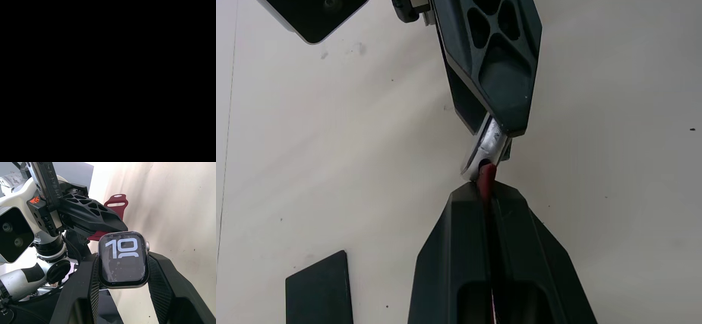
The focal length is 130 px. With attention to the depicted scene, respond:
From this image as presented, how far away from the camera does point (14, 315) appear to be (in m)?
0.24

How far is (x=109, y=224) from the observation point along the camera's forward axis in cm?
10.9

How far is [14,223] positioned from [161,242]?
151 mm

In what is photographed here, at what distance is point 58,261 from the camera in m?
0.30

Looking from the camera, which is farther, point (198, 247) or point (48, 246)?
point (48, 246)

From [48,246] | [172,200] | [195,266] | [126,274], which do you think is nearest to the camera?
[126,274]

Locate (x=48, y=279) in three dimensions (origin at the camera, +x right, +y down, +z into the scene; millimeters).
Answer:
(-135, 85, 299)

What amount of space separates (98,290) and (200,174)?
0.449 ft

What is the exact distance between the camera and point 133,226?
21.8 centimetres

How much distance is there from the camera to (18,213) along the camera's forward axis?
119 mm

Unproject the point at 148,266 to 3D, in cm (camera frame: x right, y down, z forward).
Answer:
(2.7, 1.7, 8.8)

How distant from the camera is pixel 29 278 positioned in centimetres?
28.3

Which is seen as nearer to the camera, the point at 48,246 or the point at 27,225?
the point at 27,225

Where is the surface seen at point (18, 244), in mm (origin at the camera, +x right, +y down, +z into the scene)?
(-82, 3, 121)

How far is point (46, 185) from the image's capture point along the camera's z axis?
0.372 feet

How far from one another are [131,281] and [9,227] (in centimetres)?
11.1

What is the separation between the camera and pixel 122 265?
9.1cm

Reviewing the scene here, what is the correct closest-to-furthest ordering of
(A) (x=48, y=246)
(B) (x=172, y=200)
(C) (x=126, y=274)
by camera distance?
(C) (x=126, y=274) < (B) (x=172, y=200) < (A) (x=48, y=246)

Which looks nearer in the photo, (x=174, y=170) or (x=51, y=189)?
(x=51, y=189)

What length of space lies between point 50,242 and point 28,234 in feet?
0.46

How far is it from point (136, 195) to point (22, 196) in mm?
165

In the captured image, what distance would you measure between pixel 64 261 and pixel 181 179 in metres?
0.27

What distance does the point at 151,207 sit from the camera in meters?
0.18
